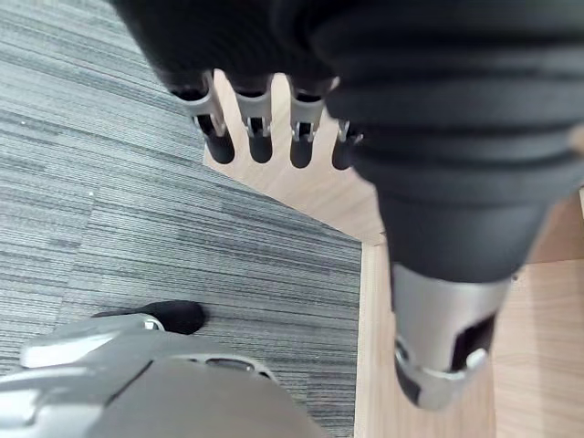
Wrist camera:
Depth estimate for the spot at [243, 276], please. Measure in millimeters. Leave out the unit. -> 587
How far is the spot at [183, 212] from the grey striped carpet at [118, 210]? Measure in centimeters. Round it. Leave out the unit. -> 12
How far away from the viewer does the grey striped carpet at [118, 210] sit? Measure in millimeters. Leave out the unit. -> 531
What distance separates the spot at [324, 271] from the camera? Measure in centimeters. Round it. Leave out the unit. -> 66
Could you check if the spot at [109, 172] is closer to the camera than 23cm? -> No.
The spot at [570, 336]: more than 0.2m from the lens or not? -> Yes.
